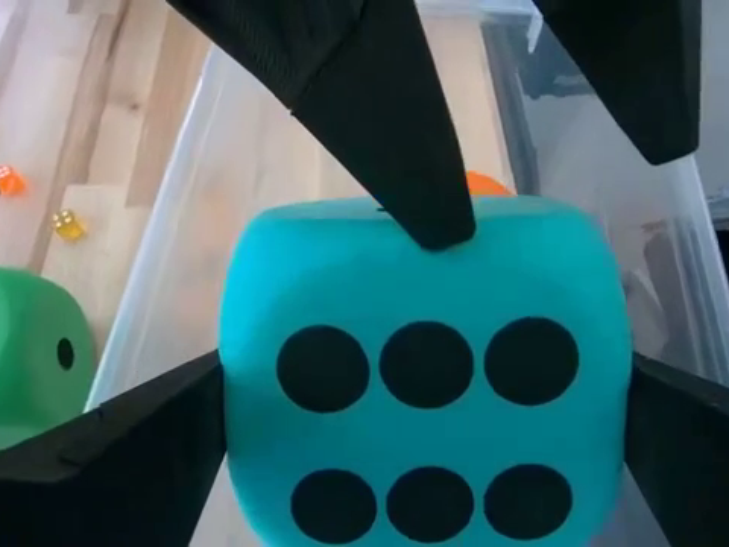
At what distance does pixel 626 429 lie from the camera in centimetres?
9.4

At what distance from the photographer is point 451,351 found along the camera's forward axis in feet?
0.292

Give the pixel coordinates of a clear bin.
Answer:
[167, 213]

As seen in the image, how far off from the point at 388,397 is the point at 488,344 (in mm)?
21

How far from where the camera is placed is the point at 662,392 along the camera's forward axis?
8.4 centimetres

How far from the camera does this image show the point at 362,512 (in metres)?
0.094

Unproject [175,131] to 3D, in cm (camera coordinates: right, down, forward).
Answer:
(-14.1, -10.6, 37.1)

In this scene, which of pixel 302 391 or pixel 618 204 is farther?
pixel 618 204

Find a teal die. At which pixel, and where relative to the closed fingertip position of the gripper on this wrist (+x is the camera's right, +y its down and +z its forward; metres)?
(427, 379), offset (-0.001, -0.001, -0.019)

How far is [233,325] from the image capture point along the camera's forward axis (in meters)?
0.093

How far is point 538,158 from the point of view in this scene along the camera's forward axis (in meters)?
0.337

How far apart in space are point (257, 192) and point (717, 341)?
11.15 inches

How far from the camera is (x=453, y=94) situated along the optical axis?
15.25 inches

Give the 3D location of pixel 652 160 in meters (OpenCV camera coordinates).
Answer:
(0.073, -0.029, 0.122)

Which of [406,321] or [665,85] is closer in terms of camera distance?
[406,321]

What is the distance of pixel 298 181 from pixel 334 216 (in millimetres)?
266

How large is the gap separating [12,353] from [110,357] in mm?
109

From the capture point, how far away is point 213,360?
0.097 metres

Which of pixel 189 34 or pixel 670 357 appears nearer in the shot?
pixel 670 357
